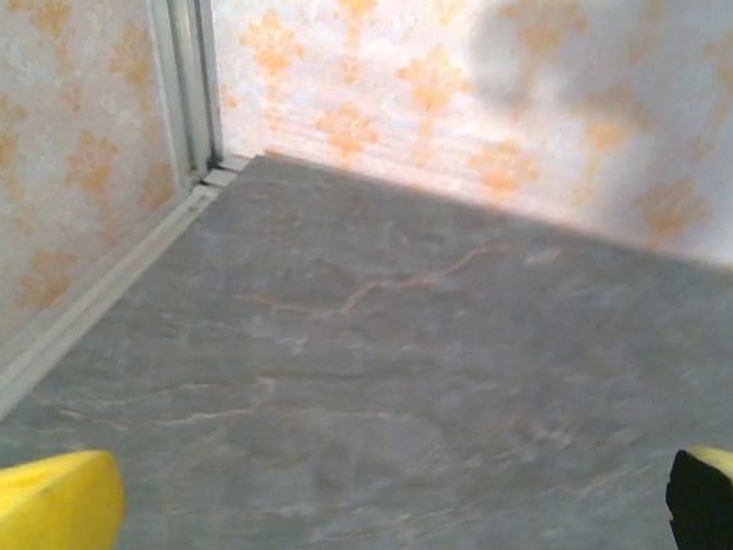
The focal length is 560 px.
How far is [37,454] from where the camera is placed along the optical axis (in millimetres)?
289

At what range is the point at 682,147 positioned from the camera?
419 millimetres

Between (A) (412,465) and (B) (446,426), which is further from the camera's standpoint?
(B) (446,426)

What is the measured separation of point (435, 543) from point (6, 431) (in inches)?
9.02

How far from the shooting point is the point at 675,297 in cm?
42.0

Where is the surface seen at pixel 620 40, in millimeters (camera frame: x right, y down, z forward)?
(182, -169, 390)

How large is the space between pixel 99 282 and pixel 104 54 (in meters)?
0.17

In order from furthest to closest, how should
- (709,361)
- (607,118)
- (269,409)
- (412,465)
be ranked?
(607,118)
(709,361)
(269,409)
(412,465)

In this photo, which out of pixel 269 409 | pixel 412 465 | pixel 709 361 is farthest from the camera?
pixel 709 361

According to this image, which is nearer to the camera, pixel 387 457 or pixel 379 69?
pixel 387 457

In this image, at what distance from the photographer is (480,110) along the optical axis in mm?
453

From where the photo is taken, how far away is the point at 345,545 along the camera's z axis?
0.27 m

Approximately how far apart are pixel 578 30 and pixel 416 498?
337 millimetres

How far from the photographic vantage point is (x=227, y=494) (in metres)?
0.28

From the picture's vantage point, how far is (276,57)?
1.581ft

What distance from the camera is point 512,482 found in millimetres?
295

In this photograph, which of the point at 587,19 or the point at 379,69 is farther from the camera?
the point at 379,69

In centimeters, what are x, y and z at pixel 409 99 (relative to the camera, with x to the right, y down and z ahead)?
(3.7, -14.8, 46.7)

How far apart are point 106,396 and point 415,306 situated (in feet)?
0.66

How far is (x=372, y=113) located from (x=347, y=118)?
0.081ft

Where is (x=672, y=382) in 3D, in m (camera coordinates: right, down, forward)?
(0.201, 0.071, 0.357)

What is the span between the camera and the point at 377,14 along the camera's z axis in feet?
1.42

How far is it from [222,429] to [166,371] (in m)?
0.06
